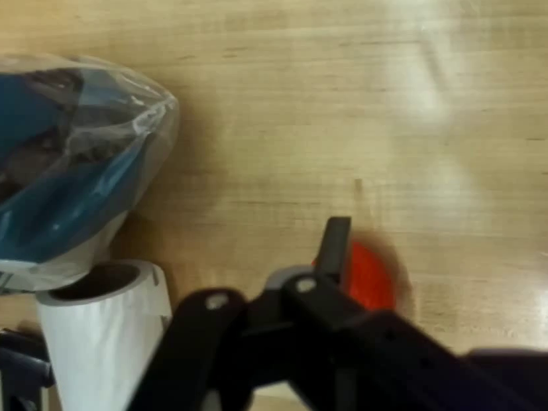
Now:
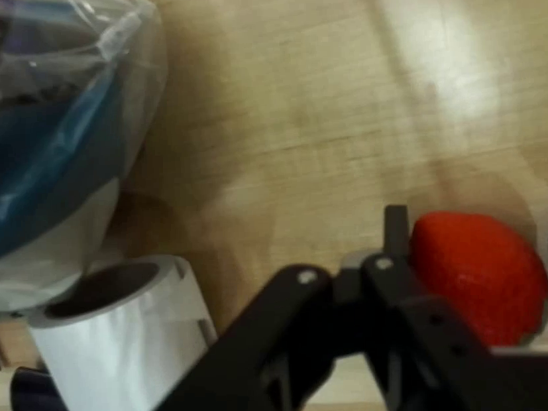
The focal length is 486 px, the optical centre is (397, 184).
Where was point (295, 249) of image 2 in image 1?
[244, 274]
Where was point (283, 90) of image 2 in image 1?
[256, 162]
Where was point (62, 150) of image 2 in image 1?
[99, 195]
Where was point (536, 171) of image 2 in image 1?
[420, 250]
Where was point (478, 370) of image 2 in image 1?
on the gripper
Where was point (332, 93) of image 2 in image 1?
[291, 172]
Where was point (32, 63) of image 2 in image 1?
[90, 134]
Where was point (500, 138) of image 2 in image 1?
[400, 224]
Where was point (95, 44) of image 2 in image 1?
[132, 121]
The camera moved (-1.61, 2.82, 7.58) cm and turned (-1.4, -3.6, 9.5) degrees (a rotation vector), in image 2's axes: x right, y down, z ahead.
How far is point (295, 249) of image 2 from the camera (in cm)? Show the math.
Same point in image 1: (244, 274)
Lens distortion: small
With the camera's turn undone = (244, 274) rotated by (1.4, 3.6, -9.5) degrees = (293, 281)
Parallax in y = 281 − 249 = 32 px
Pixels from centre = 281 − 184 = 97 px
Depth = (focal length × move down − pixels from centre × move ahead) ÷ parallax = (486 × 2.82 − 97 × 7.58) ÷ 32 = (1370.52 − 735.26) ÷ 32 = 635.26 ÷ 32 = 19.9 cm
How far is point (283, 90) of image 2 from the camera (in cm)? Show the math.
Same point in image 1: (256, 162)
Lens distortion: small
With the camera's turn undone = (256, 162) rotated by (1.4, 3.6, -9.5) degrees = (286, 171)
Parallax in y = 171 − 90 = 81 px
Pixels from centre = 171 − 184 = -13 px
Depth = (focal length × move down − pixels from centre × move ahead) ÷ parallax = (486 × 2.82 − (-13) × 7.58) ÷ 81 = (1370.52 − (-98.54)) ÷ 81 = 1469.06 ÷ 81 = 18.1 cm
